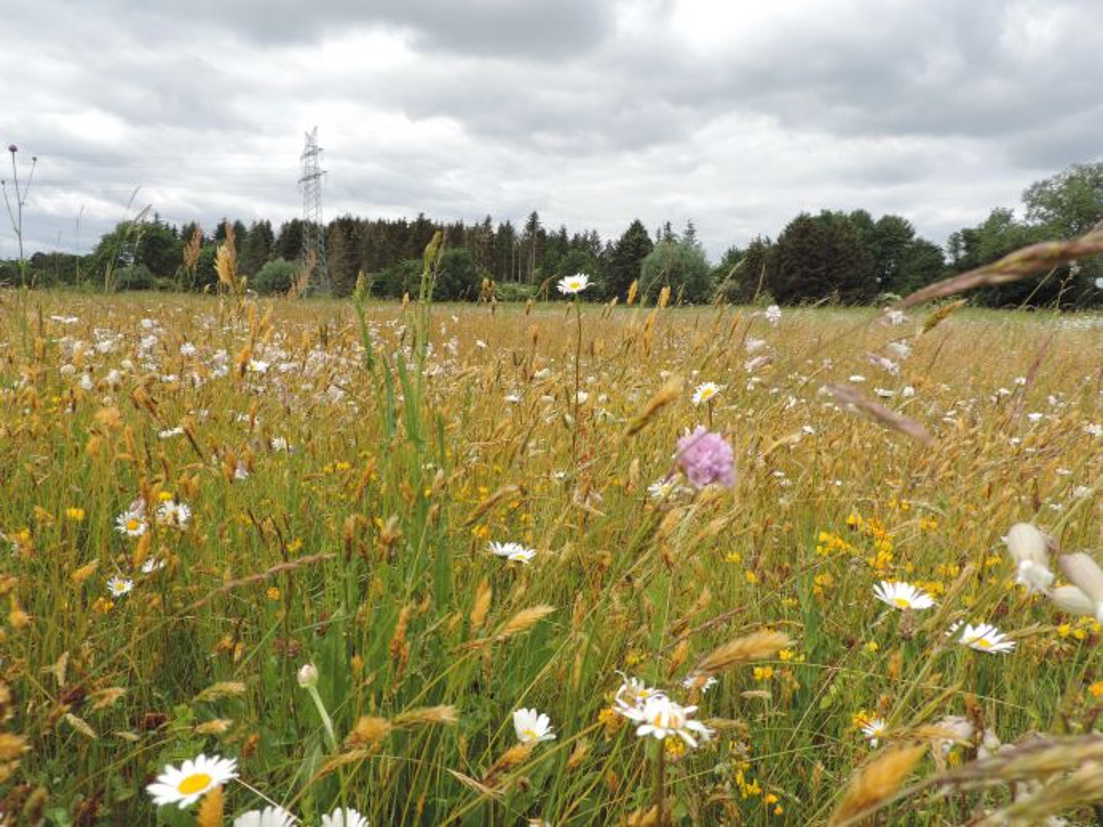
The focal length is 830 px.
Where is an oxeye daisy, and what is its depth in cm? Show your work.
Position in the image: (192, 781)
Edges: (150, 795), (237, 763)
Span in pixels = sqrt((237 - 150)^2 + (795 - 763)^2) = 93 px
True span ≈ 4.4 cm
Distance from the camera = focal length * true span / span in pixels = 830 * 4.4 / 93 = 39.3 cm
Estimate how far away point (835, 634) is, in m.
0.439
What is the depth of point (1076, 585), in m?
0.382
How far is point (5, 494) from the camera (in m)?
0.444
